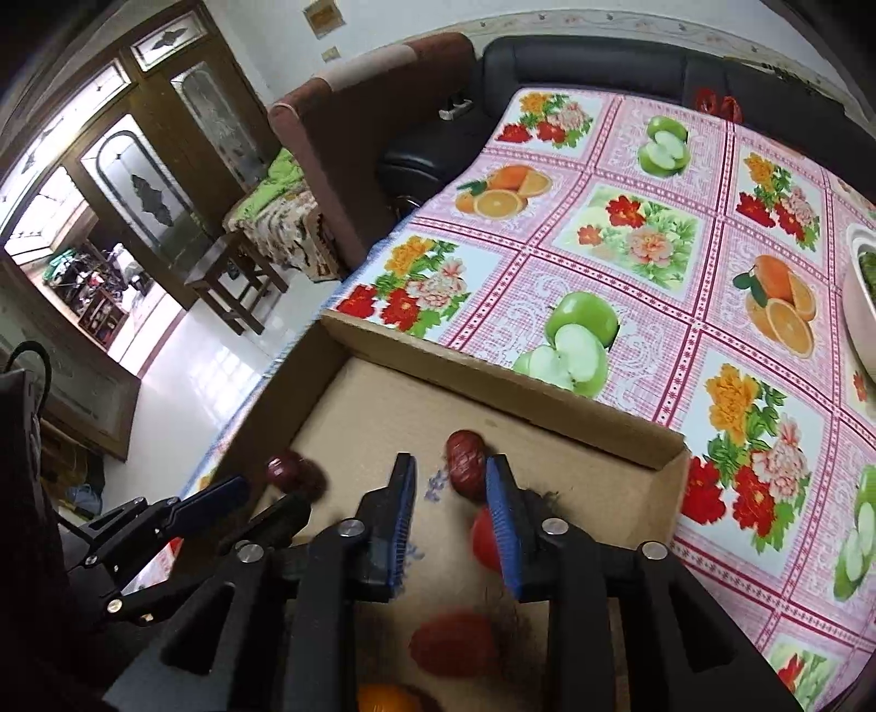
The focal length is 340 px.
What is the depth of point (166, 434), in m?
1.499
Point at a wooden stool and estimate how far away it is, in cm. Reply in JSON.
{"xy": [226, 251], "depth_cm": 132.2}
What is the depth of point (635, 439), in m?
0.117
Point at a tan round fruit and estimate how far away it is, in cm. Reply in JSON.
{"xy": [494, 204], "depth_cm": 25.2}
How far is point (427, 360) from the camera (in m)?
0.161
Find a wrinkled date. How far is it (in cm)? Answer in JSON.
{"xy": [464, 451], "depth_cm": 14.3}
